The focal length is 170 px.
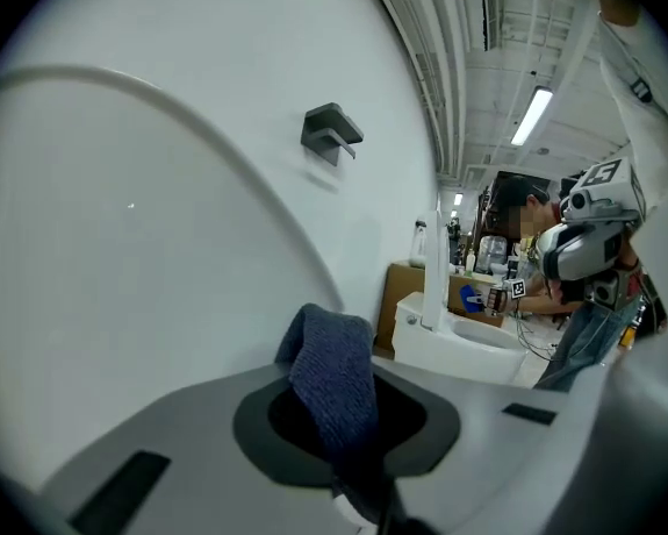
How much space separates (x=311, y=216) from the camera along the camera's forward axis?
49.8 centimetres

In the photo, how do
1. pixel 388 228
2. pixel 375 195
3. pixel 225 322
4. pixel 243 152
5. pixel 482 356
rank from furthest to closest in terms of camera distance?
pixel 388 228
pixel 375 195
pixel 482 356
pixel 225 322
pixel 243 152

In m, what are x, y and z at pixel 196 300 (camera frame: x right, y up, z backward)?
(-0.255, -0.060, -0.278)

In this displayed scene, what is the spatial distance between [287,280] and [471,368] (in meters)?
0.829

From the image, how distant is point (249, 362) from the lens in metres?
0.390

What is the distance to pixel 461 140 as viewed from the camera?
1986 millimetres

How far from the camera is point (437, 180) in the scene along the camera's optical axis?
3629 millimetres

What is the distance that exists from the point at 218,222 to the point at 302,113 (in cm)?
36.3

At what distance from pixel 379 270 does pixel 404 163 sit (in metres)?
0.890

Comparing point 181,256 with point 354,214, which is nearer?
point 181,256

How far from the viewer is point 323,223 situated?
1.791 feet

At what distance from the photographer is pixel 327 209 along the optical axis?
54.9 cm

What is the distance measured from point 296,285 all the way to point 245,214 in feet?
0.783

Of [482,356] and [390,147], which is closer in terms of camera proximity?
[482,356]

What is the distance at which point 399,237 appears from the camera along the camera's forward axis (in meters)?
1.344

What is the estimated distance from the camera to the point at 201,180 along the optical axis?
249mm

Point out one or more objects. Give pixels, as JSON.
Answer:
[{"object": "cloth", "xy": [332, 378]}]

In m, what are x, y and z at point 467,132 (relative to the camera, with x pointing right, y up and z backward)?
(2.230, 2.333, -2.084)
